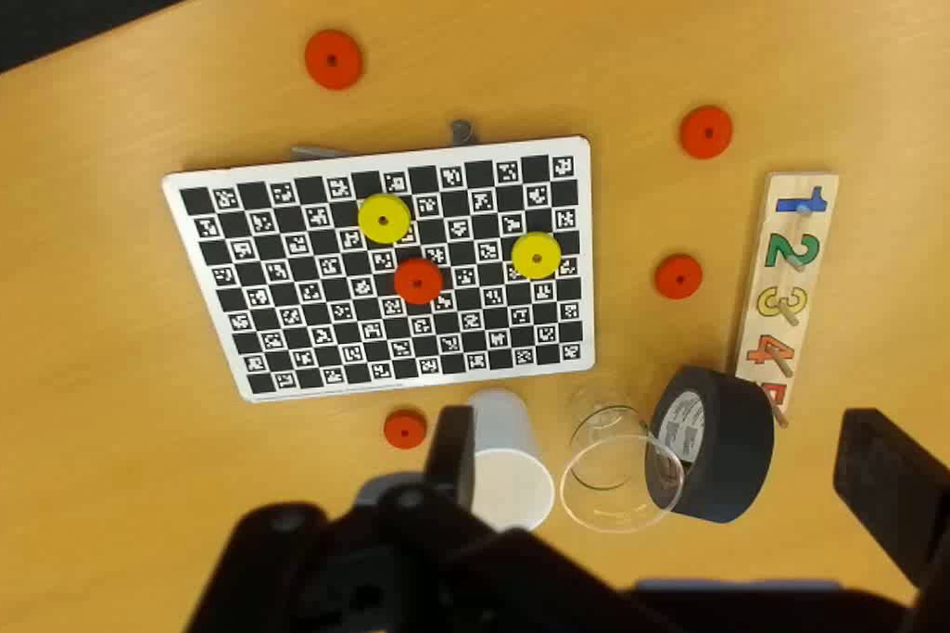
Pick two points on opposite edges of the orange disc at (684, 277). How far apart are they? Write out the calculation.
True size ≈ 3.7 cm
Edge pixels: (655, 277), (702, 277)
Apparent size = 702 − 655 = 47 px
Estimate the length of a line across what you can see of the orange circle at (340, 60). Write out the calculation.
True size ≈ 3.7 cm
Edge pixels: (305, 60), (361, 60)
Apparent size = 361 − 305 = 56 px
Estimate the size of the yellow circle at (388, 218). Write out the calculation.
True size ≈ 3.7 cm
Edge pixels: (358, 218), (410, 218)
Apparent size = 410 − 358 = 52 px
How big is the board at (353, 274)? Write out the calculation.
True size ≈ 29.8 cm
Edge pixels: (200, 289), (590, 251)
Apparent size = √((590 − 200)² + (289 − 251)²) = 392 px
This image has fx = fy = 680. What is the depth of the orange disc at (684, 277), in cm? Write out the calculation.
Distance from the camera = focal length × true size / apparent size = 680 × 3.7 / 47 = 53.5 cm
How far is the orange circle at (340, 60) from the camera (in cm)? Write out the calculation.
Distance from the camera = focal length × true size / apparent size = 680 × 3.7 / 56 = 44.9 cm
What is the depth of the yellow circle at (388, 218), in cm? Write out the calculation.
Distance from the camera = focal length × true size / apparent size = 680 × 3.7 / 52 = 48.4 cm
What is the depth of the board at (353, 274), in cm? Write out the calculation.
Distance from the camera = focal length × true size / apparent size = 680 × 29.8 / 392 = 51.7 cm
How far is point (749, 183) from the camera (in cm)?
52.1
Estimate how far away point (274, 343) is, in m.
0.546
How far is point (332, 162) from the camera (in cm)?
47.2
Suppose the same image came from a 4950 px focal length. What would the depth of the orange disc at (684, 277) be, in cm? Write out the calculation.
Distance from the camera = focal length × true size / apparent size = 4950 × 3.7 / 47 = 389.7 cm
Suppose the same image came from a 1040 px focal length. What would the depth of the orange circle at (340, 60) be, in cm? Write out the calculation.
Distance from the camera = focal length × true size / apparent size = 1040 × 3.7 / 56 = 68.7 cm
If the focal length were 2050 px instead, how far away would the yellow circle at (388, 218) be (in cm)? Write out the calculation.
Distance from the camera = focal length × true size / apparent size = 2050 × 3.7 / 52 = 145.9 cm
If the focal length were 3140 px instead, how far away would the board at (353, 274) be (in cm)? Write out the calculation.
Distance from the camera = focal length × true size / apparent size = 3140 × 29.8 / 392 = 238.7 cm
